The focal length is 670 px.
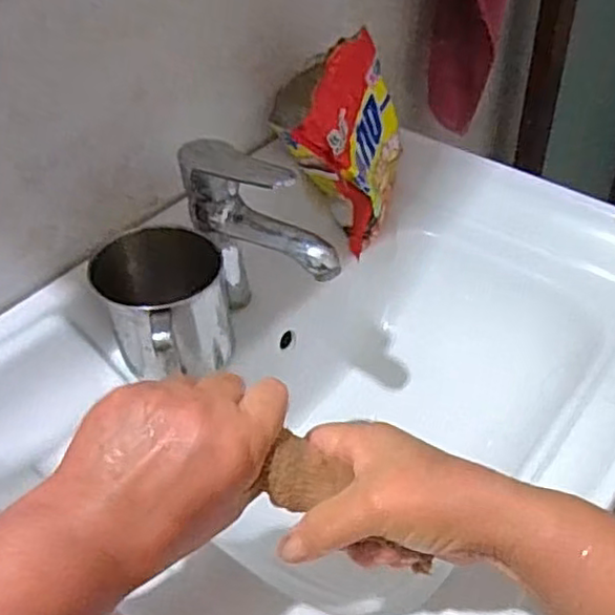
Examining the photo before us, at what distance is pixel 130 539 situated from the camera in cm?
33.0

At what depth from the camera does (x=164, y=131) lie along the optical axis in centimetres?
65.9

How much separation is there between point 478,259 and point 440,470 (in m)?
0.42

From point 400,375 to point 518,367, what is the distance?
13.2 cm

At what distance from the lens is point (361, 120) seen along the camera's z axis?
69.6cm

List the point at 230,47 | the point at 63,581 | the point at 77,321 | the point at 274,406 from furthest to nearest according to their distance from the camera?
the point at 230,47 > the point at 77,321 > the point at 274,406 > the point at 63,581

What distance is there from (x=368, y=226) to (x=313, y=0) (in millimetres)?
234

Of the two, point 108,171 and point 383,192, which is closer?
point 108,171

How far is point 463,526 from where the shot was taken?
332mm

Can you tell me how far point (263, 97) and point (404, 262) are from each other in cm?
21.9

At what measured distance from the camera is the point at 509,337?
69.3 centimetres

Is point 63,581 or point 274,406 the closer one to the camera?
point 63,581

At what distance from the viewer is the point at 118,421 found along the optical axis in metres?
0.36

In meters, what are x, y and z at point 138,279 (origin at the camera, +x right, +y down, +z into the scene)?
(-0.136, -0.019, 0.590)

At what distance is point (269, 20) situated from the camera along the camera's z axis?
2.351 ft

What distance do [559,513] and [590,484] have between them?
0.518ft

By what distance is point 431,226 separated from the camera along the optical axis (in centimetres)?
75.3

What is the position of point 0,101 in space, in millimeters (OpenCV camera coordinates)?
(-213, -141, 547)

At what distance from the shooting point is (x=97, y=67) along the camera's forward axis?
0.59 m

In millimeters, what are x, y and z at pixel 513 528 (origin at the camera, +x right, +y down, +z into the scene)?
(106, 114, 325)

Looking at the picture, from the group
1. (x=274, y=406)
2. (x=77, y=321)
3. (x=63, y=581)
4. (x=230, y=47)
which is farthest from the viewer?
(x=230, y=47)

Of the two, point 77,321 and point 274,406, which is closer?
point 274,406

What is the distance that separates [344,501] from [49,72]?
403 millimetres
